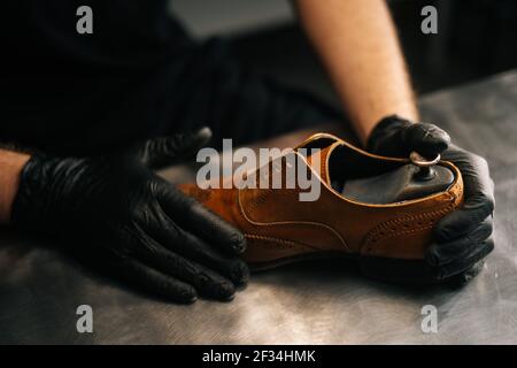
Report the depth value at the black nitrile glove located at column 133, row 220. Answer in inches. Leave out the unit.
29.9
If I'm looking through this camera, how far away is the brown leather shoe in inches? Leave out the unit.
29.0
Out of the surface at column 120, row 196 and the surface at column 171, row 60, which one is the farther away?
surface at column 171, row 60
